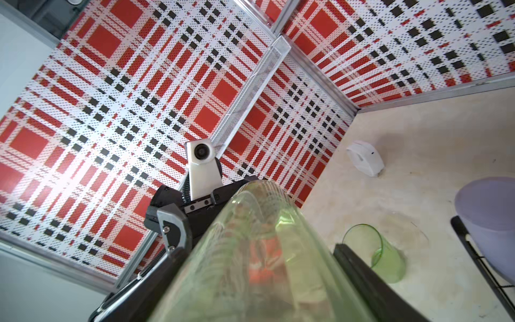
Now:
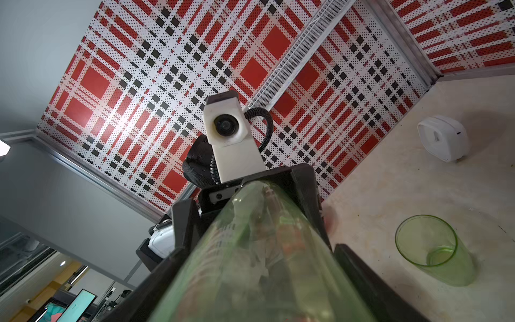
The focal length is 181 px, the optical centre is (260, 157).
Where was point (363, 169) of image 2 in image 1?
[316, 192]
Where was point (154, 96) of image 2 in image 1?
[103, 149]
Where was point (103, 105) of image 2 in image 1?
[39, 165]
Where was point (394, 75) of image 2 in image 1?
[326, 111]
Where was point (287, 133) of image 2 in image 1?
[245, 169]
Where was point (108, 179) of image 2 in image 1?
[41, 251]
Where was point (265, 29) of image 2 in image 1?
[213, 82]
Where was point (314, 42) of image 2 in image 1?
[257, 90]
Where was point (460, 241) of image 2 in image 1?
[386, 242]
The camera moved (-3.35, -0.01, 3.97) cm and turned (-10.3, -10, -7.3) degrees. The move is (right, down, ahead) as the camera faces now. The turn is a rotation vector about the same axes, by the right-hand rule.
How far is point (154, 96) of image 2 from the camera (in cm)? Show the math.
In image 1: (103, 149)
Lens distortion: small
Corrected for the turn = (103, 149) rotated by (10.3, 10, 7.3) degrees = (152, 102)
Shift in y = 102 - 96 = 6 px, too small to triangulate
Depth by eye ≈ 60.8 cm
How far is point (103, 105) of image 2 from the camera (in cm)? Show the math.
In image 1: (39, 165)
Lens distortion: small
Corrected for the turn = (39, 165) rotated by (10.3, 10, 7.3) degrees = (104, 111)
Shift in y = 111 - 105 = 6 px, too small to triangulate
Depth by eye ≈ 60.5 cm
